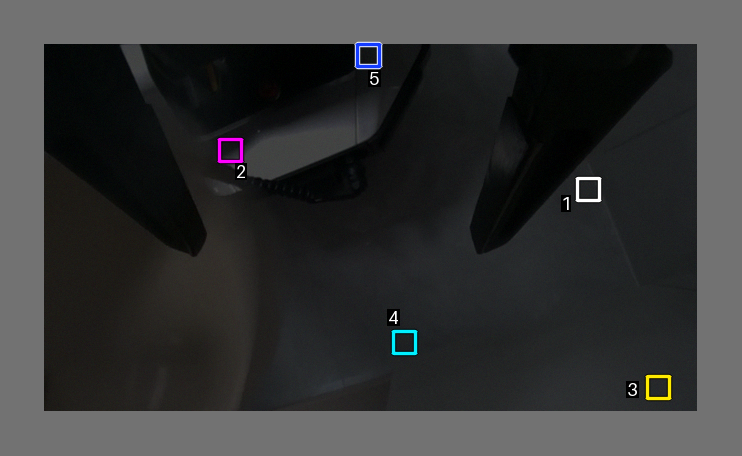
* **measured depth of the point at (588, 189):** 64.5 centimetres
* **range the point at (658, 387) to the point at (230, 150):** 51.9 centimetres
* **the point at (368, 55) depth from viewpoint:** 48.2 centimetres
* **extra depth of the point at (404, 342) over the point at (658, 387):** 39.1 centimetres
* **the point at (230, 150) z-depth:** 48.6 centimetres
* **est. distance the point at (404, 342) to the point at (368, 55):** 49.7 centimetres
